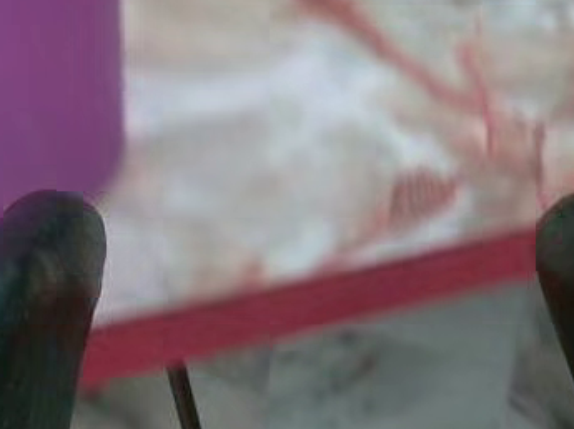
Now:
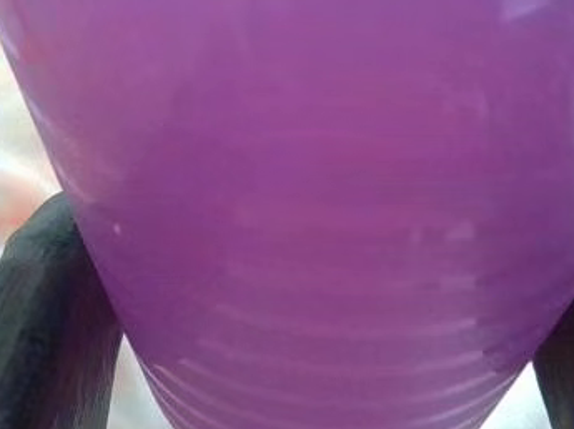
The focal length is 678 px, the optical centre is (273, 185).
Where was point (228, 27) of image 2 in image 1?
out of view
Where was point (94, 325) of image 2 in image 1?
on the gripper
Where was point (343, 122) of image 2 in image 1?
out of view
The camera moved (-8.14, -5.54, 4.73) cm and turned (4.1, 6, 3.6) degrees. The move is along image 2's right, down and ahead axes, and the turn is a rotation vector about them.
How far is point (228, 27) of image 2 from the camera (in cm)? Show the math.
Match in image 1: out of view, so can't triangulate
Depth by eye ≈ 5.0 cm
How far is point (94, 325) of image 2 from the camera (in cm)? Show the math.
Match in image 1: it moves with the camera, so can't triangulate
Depth by eye ≈ 7.3 cm
